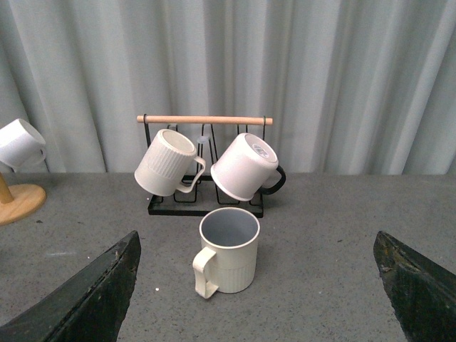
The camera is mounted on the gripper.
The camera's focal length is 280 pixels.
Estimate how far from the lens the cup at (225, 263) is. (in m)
Roughly 0.369 m.
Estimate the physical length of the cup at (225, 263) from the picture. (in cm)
It's about 11.9 cm long.
